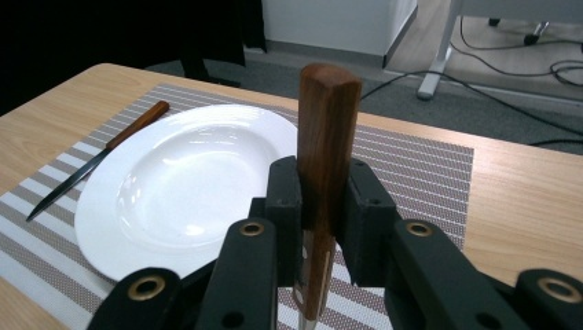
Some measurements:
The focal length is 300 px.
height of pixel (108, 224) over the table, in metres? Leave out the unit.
0.028
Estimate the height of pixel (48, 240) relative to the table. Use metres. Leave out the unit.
0.000
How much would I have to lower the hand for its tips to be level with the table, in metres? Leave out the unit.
0.140
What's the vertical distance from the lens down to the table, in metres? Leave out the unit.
0.225
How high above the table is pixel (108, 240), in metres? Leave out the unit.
0.030
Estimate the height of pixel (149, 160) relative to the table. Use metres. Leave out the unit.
0.024
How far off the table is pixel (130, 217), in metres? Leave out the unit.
0.016
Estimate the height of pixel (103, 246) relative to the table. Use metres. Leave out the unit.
0.032
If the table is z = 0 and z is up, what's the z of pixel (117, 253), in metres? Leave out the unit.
0.031
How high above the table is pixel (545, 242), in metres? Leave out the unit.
0.000
